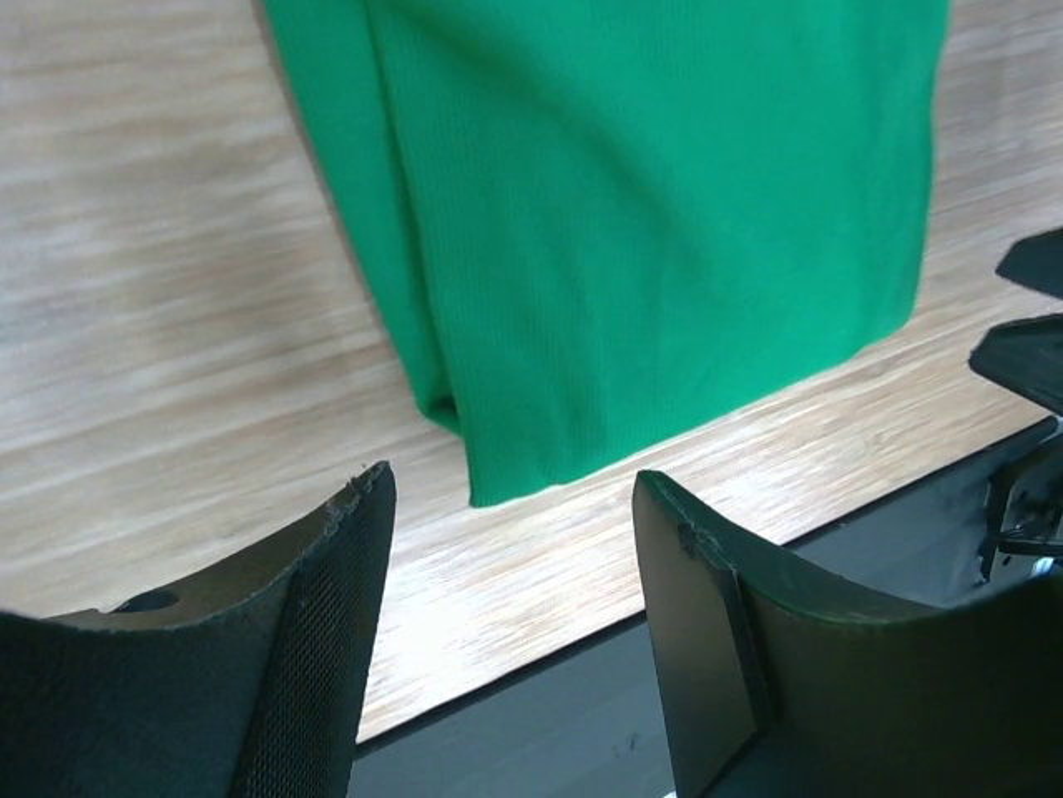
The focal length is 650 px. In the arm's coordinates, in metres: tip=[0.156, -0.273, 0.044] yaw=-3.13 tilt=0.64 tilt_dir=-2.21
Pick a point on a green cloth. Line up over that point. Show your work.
Green cloth: pixel (628, 216)
Going straight down, the gripper lands at: (483, 444)
Error right in the picture ≈ 0.043 m
Error up in the picture ≈ 0.055 m
Picture right, in the arm's axes = (cos(yaw), sin(yaw)) = (cos(-3.13), sin(-3.13)) = (-1.000, -0.012)
Picture up, in the arm's axes = (-sin(yaw), cos(yaw)) = (0.012, -1.000)
Move = error right · picture right + error up · picture up = 0.043 · (-1.000, -0.012) + 0.055 · (0.012, -1.000) = (-0.042, -0.056) m
Goal = tip + move = (0.156, -0.273) + (-0.042, -0.056) = (0.114, -0.329) m
Length of the move = √((-0.042)² + (-0.056)²) = 0.070 m
Lined up before the move (within 0.02 m)? 0.070 ≥ 0.02, so no
